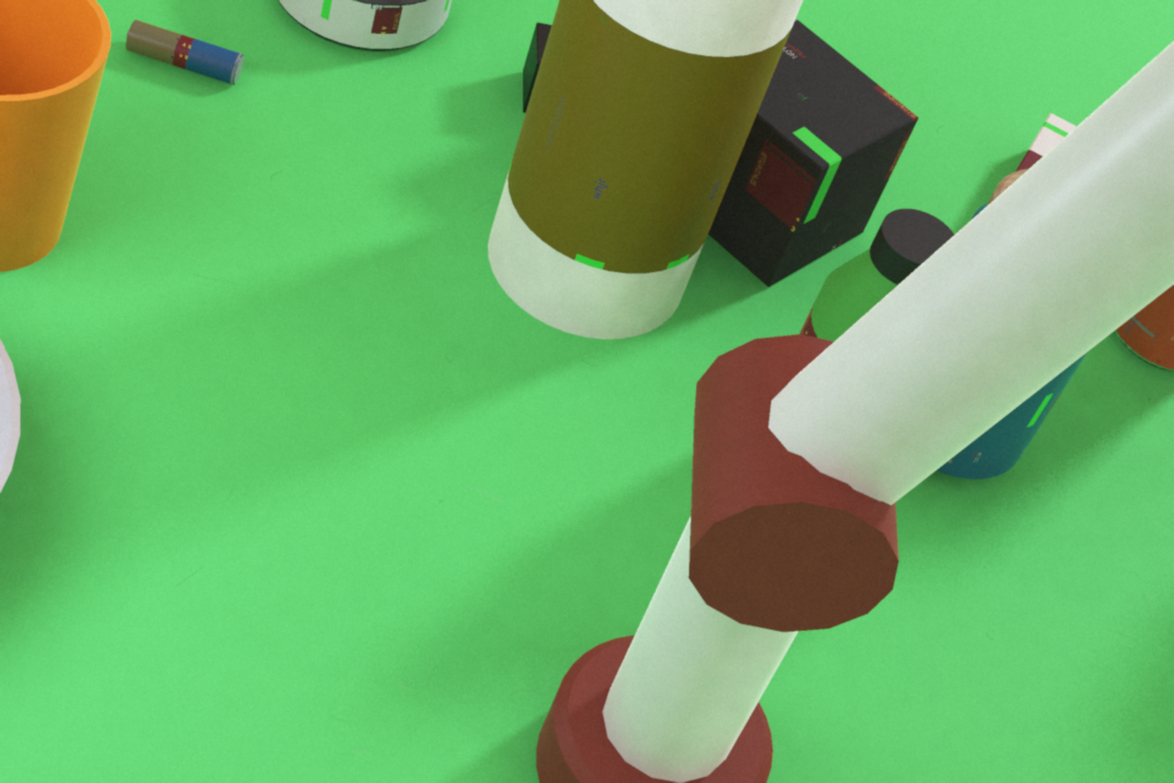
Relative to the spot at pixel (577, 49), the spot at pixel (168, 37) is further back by 0.13 meters.
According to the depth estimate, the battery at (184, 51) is 0.88 meters from the camera.
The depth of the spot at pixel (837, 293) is 0.75 meters.
